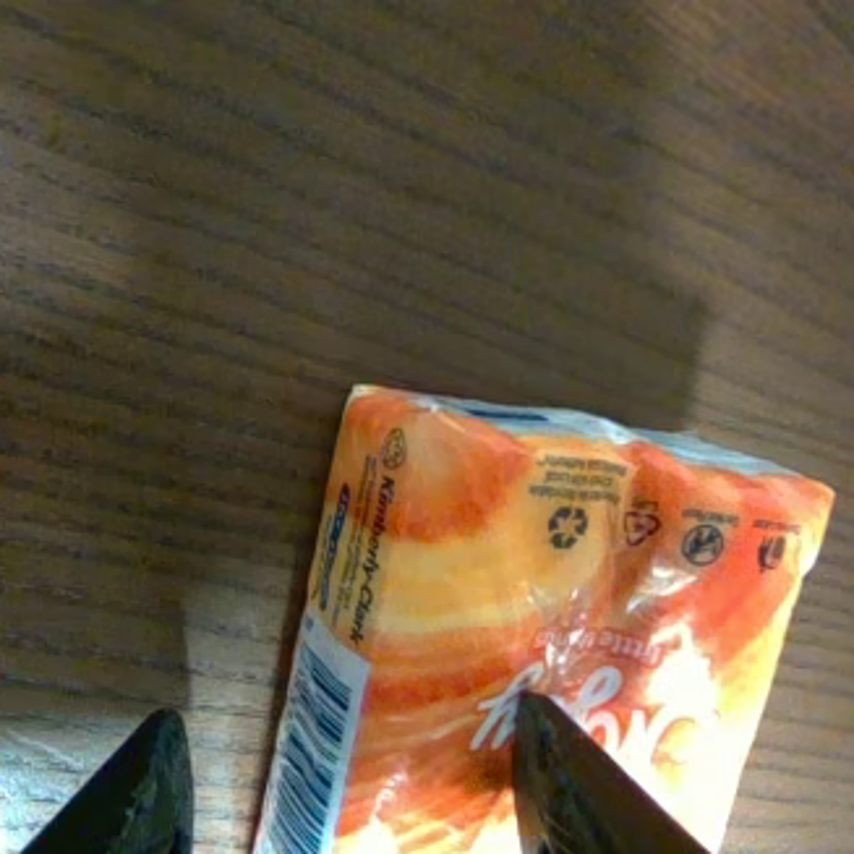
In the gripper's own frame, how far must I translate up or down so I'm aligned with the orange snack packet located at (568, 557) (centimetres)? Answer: Up: 2.5cm
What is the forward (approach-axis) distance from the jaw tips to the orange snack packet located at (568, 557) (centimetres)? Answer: 0.6cm
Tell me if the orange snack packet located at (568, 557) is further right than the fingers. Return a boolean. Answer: True
